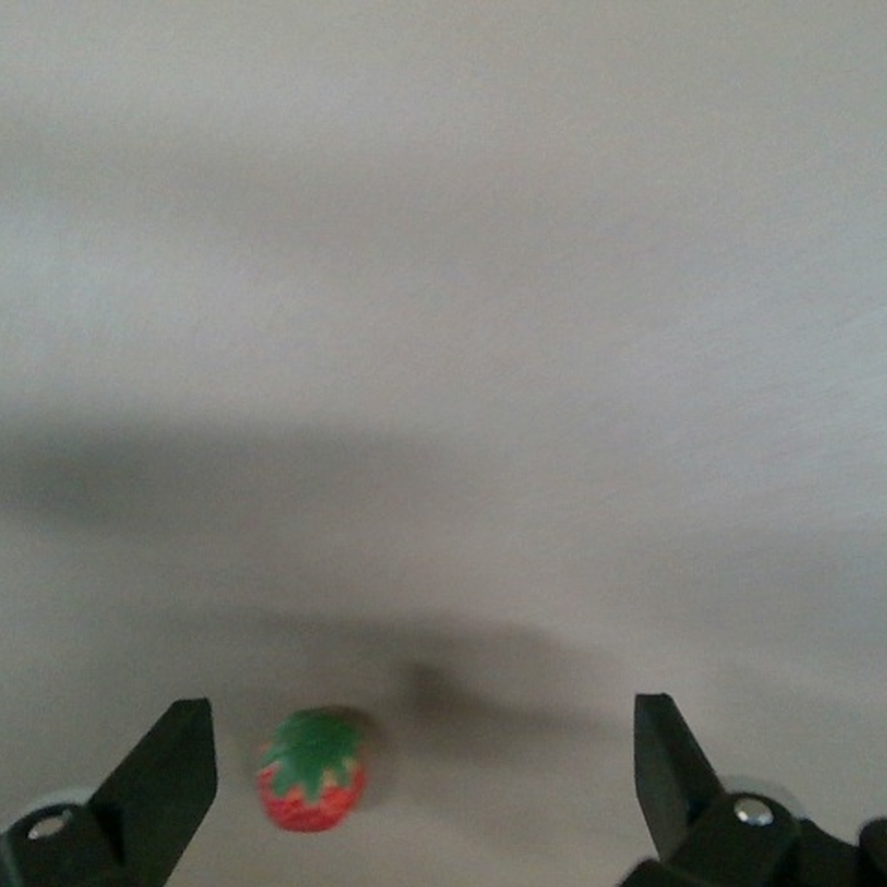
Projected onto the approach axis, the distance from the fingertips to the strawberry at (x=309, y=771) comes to 2.5cm.
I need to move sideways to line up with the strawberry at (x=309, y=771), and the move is 3.3cm left.
